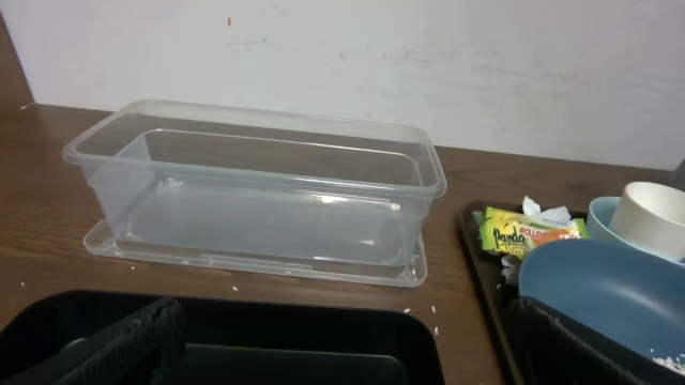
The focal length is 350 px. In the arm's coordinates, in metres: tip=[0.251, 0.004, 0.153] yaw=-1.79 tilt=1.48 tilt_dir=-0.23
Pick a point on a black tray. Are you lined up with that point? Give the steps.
Black tray: at (270, 343)
Where the gripper would land if lowered vertically: below the picture
Error right in the picture ≈ -0.037 m
Error up in the picture ≈ 0.096 m
Picture right, in the arm's axes = (cos(yaw), sin(yaw)) = (cos(-1.79), sin(-1.79)) = (-0.217, -0.976)
Picture up, in the arm's axes = (-sin(yaw), cos(yaw)) = (0.976, -0.217)
Move = error right × picture right + error up × picture up = -0.037 × (-0.217, -0.976) + 0.096 × (0.976, -0.217) = (0.102, 0.015) m
New position = tip + move = (0.251, 0.004) + (0.102, 0.015) = (0.353, 0.019) m
Distance to move = √(0.102² + 0.015²) = 0.103 m
Lined up (within 0.02 m)? 0.103 ≥ 0.02, so no
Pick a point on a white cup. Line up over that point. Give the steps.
White cup: at (648, 220)
Where the gripper would land if lowered vertically: below the picture
Error right in the picture ≈ 0.295 m
Error up in the picture ≈ 0.200 m
Picture right, in the arm's axes = (cos(yaw), sin(yaw)) = (cos(-1.79), sin(-1.79)) = (-0.217, -0.976)
Picture up, in the arm's axes = (-sin(yaw), cos(yaw)) = (0.976, -0.217)
Move = error right × picture right + error up × picture up = 0.295 × (-0.217, -0.976) + 0.200 × (0.976, -0.217) = (0.131, -0.331) m
New position = tip + move = (0.251, 0.004) + (0.131, -0.331) = (0.382, -0.327) m
Distance to move = √(0.131² + (-0.331)²) = 0.356 m
Lined up before moving (within 0.02 m)? 0.356 ≥ 0.02, so no
